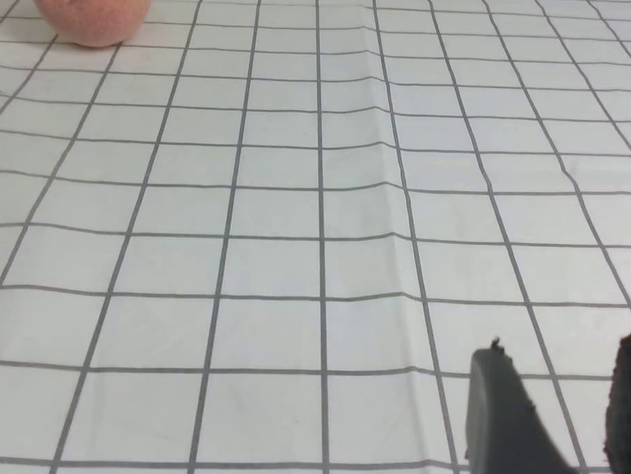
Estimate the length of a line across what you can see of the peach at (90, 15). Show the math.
Actual size ≈ 6.5 cm
Endpoints: (42, 15), (146, 15)
Size in pixels = 146 − 42 = 104 px
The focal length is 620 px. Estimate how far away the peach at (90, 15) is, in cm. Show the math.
Distance from the camera = focal length × actual size / size in pixels = 620 × 6.5 / 104 = 38.8 cm
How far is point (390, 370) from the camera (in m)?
0.250
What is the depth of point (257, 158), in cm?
34.9
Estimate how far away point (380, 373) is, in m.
0.248
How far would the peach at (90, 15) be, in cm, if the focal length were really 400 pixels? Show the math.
Distance from the camera = focal length × actual size / size in pixels = 400 × 6.5 / 104 = 25.0 cm
